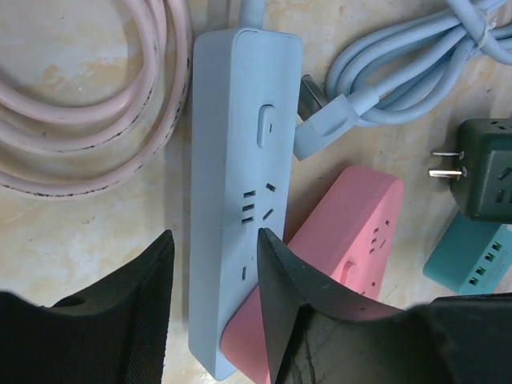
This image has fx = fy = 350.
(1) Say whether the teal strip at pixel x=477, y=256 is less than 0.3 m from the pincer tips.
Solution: yes
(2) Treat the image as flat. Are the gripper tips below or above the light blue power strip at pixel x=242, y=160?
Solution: In the image, the gripper tips are below the light blue power strip at pixel x=242, y=160.
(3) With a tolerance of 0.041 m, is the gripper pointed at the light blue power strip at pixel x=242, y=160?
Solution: yes
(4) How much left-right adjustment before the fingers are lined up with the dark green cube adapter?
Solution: I'd say 0.167 m to the right.
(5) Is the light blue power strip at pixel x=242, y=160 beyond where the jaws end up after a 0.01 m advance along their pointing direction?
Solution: yes
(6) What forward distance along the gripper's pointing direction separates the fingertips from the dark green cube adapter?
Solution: About 0.057 m.
